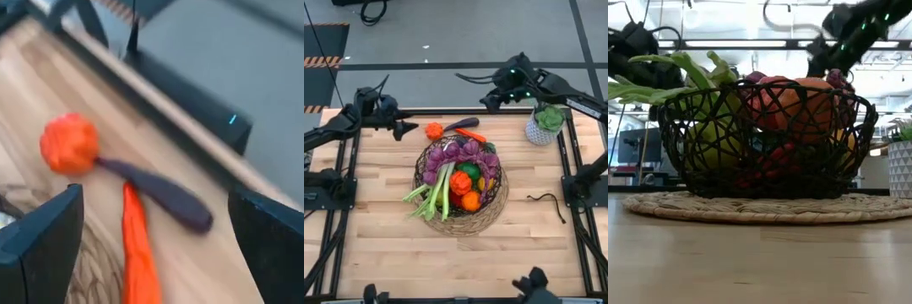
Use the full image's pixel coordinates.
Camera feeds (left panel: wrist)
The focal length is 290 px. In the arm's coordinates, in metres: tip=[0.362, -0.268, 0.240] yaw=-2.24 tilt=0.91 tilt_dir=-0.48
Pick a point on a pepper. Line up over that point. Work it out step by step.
Pepper: at (69, 143)
Going straight down, the gripper lands at: (195, 272)
Gap right in the picture ≈ -0.132 m
Gap up in the picture ≈ 0.141 m
Picture right, in the arm's axes = (cos(yaw), sin(yaw)) = (cos(-2.24), sin(-2.24)) = (-0.620, -0.784)
Picture up, in the arm's axes = (-sin(yaw), cos(yaw)) = (0.784, -0.620)
Move = gap right × picture right + gap up × picture up = -0.132 × (-0.620, -0.784) + 0.141 × (0.784, -0.620) = (0.192, 0.016) m
New position = tip + move = (0.362, -0.268) + (0.192, 0.016) = (0.554, -0.252) m
Distance to move = √(0.192² + 0.016²) = 0.193 m
Lined up before the move (within 0.02 m)? 0.193 ≥ 0.02, so no
